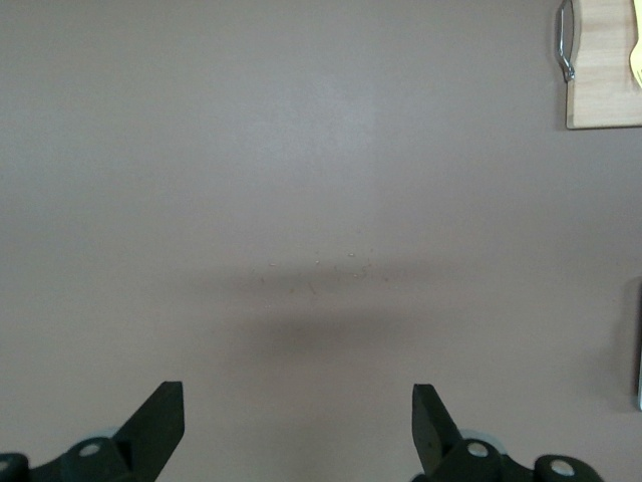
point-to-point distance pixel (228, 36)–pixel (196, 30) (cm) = 4.1
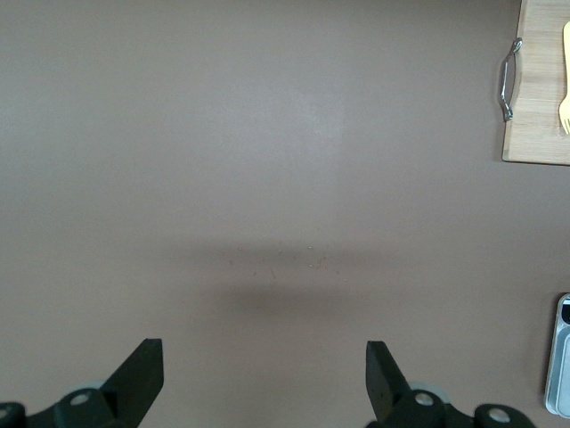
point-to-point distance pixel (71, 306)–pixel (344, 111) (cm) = 54.0
